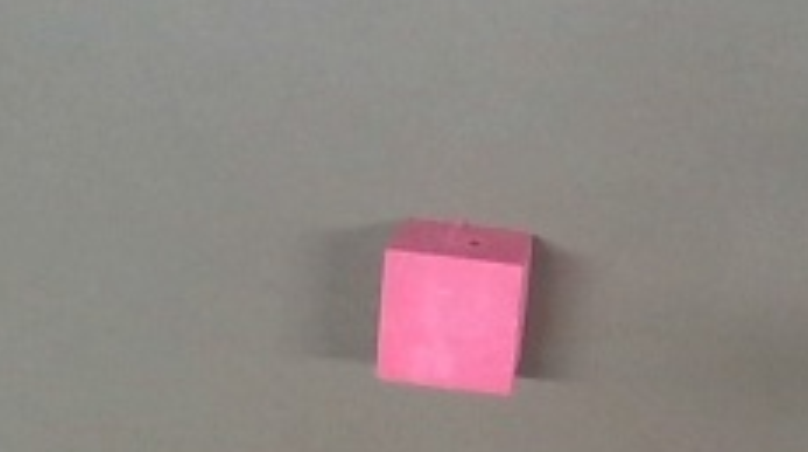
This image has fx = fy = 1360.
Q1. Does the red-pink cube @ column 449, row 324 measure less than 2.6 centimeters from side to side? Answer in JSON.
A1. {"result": false}

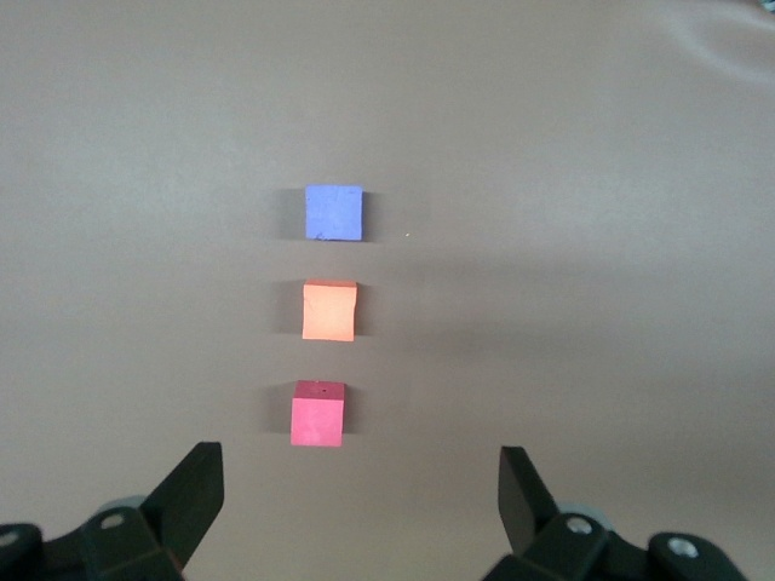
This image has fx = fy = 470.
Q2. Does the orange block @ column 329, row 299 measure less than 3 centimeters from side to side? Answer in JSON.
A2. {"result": false}

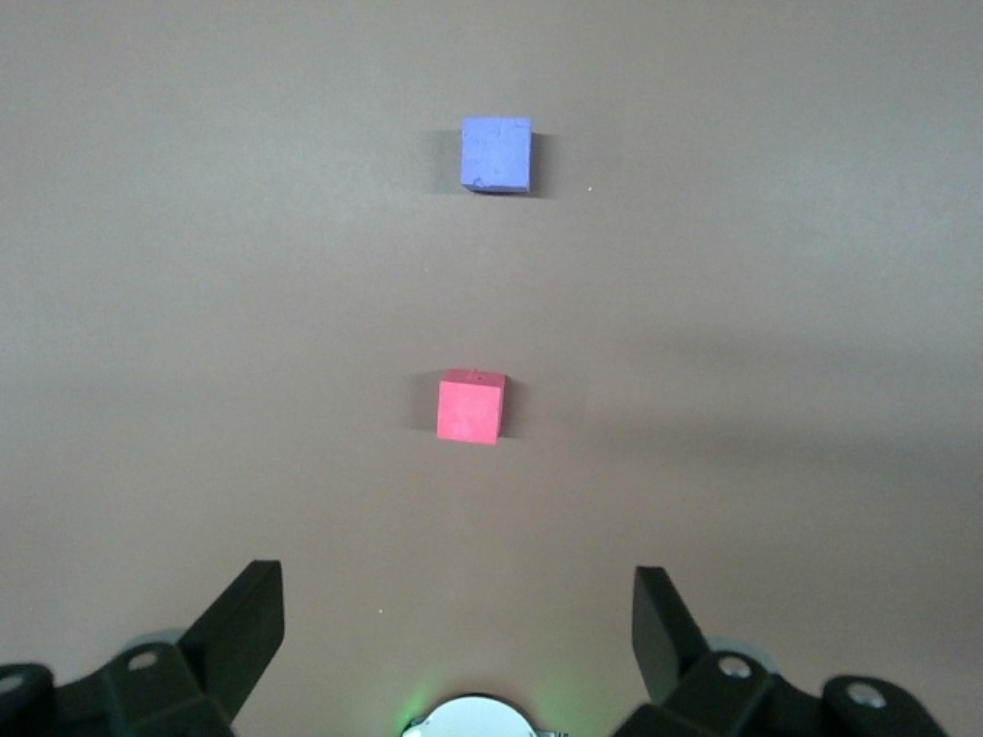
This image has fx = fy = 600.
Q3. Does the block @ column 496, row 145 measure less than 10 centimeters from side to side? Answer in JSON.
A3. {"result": true}

